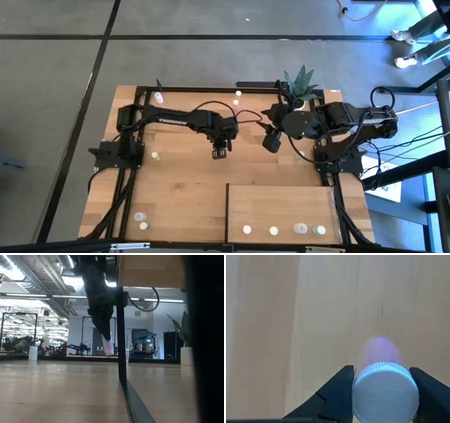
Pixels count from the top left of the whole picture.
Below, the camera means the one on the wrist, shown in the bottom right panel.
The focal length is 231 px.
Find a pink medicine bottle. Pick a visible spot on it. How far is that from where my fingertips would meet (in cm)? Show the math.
Where the fingertips would meet: at (384, 378), depth ≈ 11.0 cm
Pink medicine bottle: at (384, 394), depth ≈ 8.7 cm
Ahead = object depth − fingertip depth = 8.7 − 11.0 = -2.3 cm
Right of the fingertips ≈ -0.2 cm
Down from the fingertips ≈ 0.2 cm
Total distance = √(ahead² + right² + down²) = √((-2.3)² + (-0.2)² + 0.2²) = 2.3 cm
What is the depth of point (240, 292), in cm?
18.4
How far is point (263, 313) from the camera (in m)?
0.184
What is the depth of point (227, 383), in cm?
18.9
